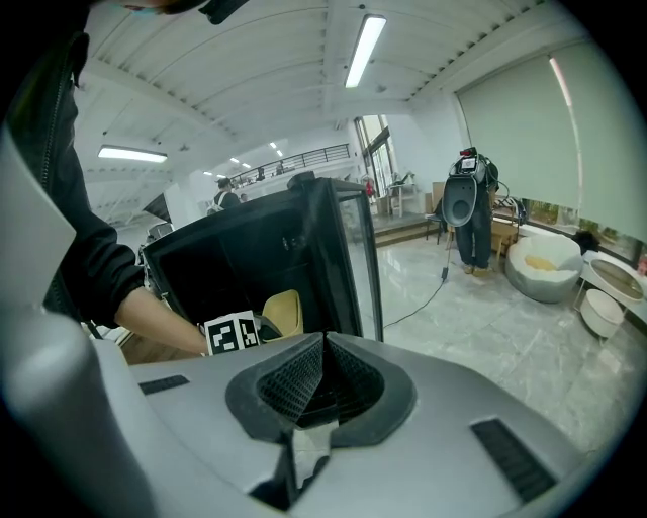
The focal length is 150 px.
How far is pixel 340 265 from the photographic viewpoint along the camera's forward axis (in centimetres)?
26.3

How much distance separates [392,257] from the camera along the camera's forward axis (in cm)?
230.1

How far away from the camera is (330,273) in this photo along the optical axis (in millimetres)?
273

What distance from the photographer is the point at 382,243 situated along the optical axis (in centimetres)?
283.1

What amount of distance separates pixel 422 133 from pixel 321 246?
156.15 inches

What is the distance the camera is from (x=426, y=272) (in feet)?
5.51

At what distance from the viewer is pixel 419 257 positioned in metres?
2.06

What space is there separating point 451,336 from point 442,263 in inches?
46.82

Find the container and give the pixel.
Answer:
[286,312]

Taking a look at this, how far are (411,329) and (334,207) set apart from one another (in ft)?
4.08

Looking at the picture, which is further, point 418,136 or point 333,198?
point 418,136

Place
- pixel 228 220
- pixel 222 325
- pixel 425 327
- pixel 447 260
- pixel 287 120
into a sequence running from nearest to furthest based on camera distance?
pixel 222 325
pixel 228 220
pixel 425 327
pixel 447 260
pixel 287 120

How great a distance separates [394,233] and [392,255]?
0.88 meters

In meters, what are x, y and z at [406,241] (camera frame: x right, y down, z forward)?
(1.602, -0.308, 2.765)

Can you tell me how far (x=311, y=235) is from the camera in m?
0.27

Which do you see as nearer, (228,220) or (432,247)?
(228,220)

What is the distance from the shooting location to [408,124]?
2.61 metres

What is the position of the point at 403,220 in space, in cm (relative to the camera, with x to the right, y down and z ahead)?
(178.0, -83.3, 316.8)
